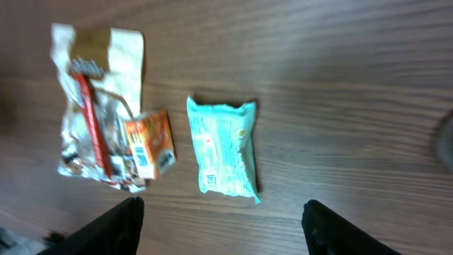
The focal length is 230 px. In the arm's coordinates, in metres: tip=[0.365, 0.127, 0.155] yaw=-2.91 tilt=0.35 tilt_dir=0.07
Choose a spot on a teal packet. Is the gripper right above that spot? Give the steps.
Teal packet: at (221, 122)
Going straight down, the gripper lands at: (278, 106)
Offset right in the picture ≈ -0.054 m
Offset up in the picture ≈ -0.017 m
Picture right, in the arm's axes = (cos(yaw), sin(yaw)) = (cos(-2.91), sin(-2.91)) = (-0.973, -0.230)
Picture up, in the arm's axes = (-sin(yaw), cos(yaw)) = (0.230, -0.973)
Move = offset right × picture right + offset up × picture up = -0.054 × (-0.973, -0.230) + (-0.017) × (0.230, -0.973) = (0.049, 0.029) m
New position = tip + move = (0.365, 0.127) + (0.049, 0.029) = (0.414, 0.156) m
Distance to move = √(0.049² + 0.029²) = 0.057 m
Lined up (within 0.02 m)? 0.057 ≥ 0.02, so no
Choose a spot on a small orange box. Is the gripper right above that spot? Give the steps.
Small orange box: at (148, 132)
Going straight down, the gripper lands at: (278, 106)
Offset right in the picture ≈ -0.139 m
Offset up in the picture ≈ -0.035 m
Picture right, in the arm's axes = (cos(yaw), sin(yaw)) = (cos(-2.91), sin(-2.91)) = (-0.973, -0.230)
Picture up, in the arm's axes = (-sin(yaw), cos(yaw)) = (0.230, -0.973)
Move = offset right × picture right + offset up × picture up = -0.139 × (-0.973, -0.230) + (-0.035) × (0.230, -0.973) = (0.127, 0.066) m
New position = tip + move = (0.365, 0.127) + (0.127, 0.066) = (0.492, 0.193) m
Distance to move = √(0.127² + 0.066²) = 0.143 m
Lined up (within 0.02 m)? 0.143 ≥ 0.02, so no
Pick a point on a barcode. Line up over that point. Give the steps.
Barcode: at (142, 163)
Going straight down, the gripper lands at: (278, 106)
Offset right in the picture ≈ -0.143 m
Offset up in the picture ≈ -0.071 m
Picture right, in the arm's axes = (cos(yaw), sin(yaw)) = (cos(-2.91), sin(-2.91)) = (-0.973, -0.230)
Picture up, in the arm's axes = (-sin(yaw), cos(yaw)) = (0.230, -0.973)
Move = offset right × picture right + offset up × picture up = -0.143 × (-0.973, -0.230) + (-0.071) × (0.230, -0.973) = (0.123, 0.102) m
New position = tip + move = (0.365, 0.127) + (0.123, 0.102) = (0.488, 0.229) m
Distance to move = √(0.123² + 0.102²) = 0.160 m
Already lined up (within 0.02 m)? 0.160 ≥ 0.02, so no
